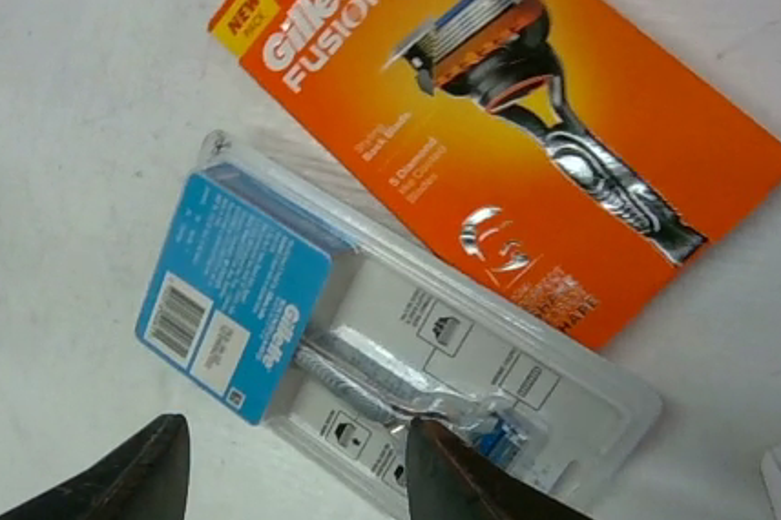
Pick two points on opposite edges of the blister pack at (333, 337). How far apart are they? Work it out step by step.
Real size ≈ 19.0 cm
Endpoints: (169, 239), (594, 495)
Size in the image = √((594 − 169)² + (495 − 239)²) = 496 px
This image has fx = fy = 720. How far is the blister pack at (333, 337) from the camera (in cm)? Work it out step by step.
Depth = focal length × real size ÷ size in the image = 720 × 19.0 ÷ 496 = 27.6 cm
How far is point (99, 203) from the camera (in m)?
0.346
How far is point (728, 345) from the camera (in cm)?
24.6
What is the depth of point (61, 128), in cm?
35.4
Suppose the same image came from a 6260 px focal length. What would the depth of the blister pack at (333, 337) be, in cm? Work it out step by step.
Depth = focal length × real size ÷ size in the image = 6260 × 19.0 ÷ 496 = 239.8 cm
